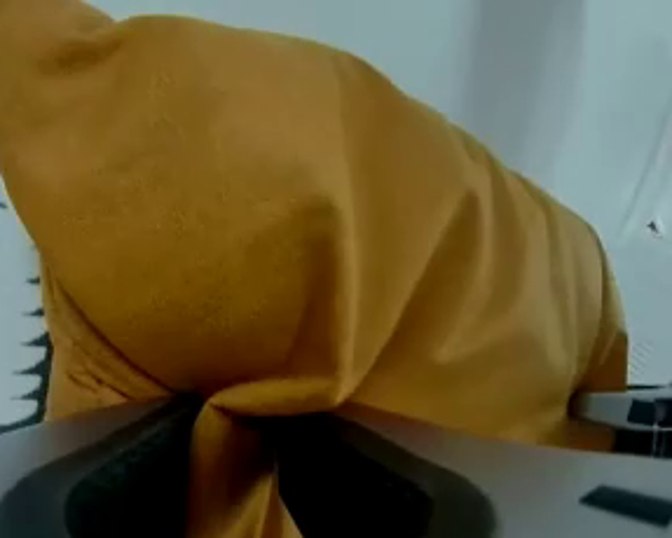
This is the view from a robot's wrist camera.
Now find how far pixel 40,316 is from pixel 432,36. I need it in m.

Around 0.351 m.

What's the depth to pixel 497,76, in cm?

Roughly 33.6 cm.

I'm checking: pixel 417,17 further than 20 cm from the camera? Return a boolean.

True

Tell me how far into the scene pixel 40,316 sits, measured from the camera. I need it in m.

Close to 0.140 m.

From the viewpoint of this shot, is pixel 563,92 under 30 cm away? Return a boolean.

False

